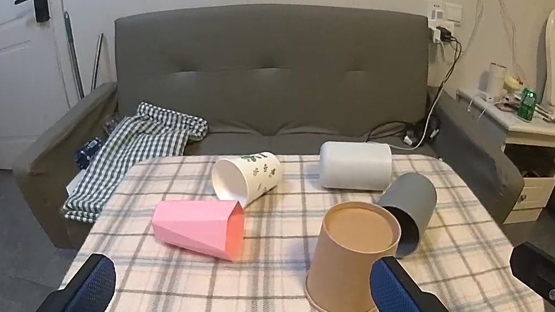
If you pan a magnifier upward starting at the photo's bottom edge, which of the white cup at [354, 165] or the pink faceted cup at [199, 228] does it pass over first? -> The pink faceted cup.
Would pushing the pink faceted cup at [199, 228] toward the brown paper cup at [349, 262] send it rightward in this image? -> Yes.
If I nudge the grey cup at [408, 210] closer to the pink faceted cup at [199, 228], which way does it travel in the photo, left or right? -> Left.
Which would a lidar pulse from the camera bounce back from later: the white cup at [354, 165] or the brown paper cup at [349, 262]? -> The white cup.
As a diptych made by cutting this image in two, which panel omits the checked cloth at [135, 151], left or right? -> Right.
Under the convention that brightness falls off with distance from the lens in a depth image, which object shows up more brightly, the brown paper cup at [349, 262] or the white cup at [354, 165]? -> The brown paper cup.
